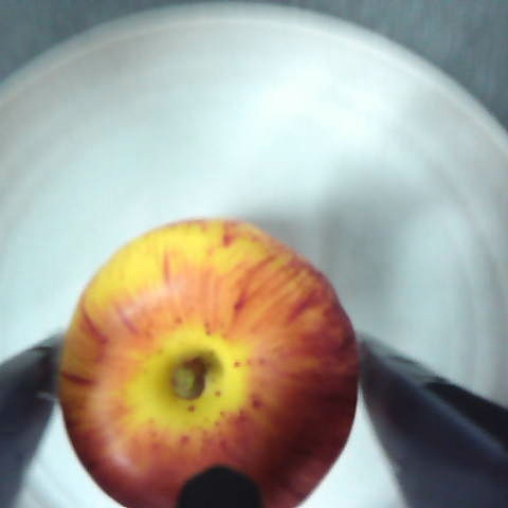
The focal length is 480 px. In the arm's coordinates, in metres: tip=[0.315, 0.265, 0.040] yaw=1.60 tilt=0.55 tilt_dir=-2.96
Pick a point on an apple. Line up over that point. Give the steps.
Apple: at (209, 418)
Where the gripper would land: (211, 344)
Offset right in the picture ≈ 0.003 m
Offset up in the picture ≈ -0.014 m
Picture right, in the arm's axes = (cos(yaw), sin(yaw)) = (cos(1.60), sin(1.60)) = (-0.029, 1.000)
Picture up, in the arm's axes = (-sin(yaw), cos(yaw)) = (-1.000, -0.029)
Move = offset right × picture right + offset up × picture up = 0.003 × (-0.029, 1.000) + (-0.014) × (-1.000, -0.029) = (0.014, 0.003) m
Target = tip + move = (0.315, 0.265) + (0.014, 0.003) = (0.329, 0.268) m
Distance to move = √(0.014² + 0.003²) = 0.014 m
Lined up before moving (within 0.02 m)? 0.014 < 0.02, so yes
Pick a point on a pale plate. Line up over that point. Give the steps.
Pale plate: at (394, 191)
Where the gripper would land: (211, 344)
Offset right in the picture ≈ 0.059 m
Offset up in the picture ≈ 0.051 m
Picture right, in the arm's axes = (cos(yaw), sin(yaw)) = (cos(1.60), sin(1.60)) = (-0.029, 1.000)
Picture up, in the arm's axes = (-sin(yaw), cos(yaw)) = (-1.000, -0.029)
Move = offset right × picture right + offset up × picture up = 0.059 × (-0.029, 1.000) + 0.051 × (-1.000, -0.029) = (-0.053, 0.058) m
Target = tip + move = (0.315, 0.265) + (-0.053, 0.058) = (0.262, 0.323) m
Distance to move = √((-0.053)² + 0.058²) = 0.079 m
Lined up before moving (within 0.02 m)? 0.079 ≥ 0.02, so no
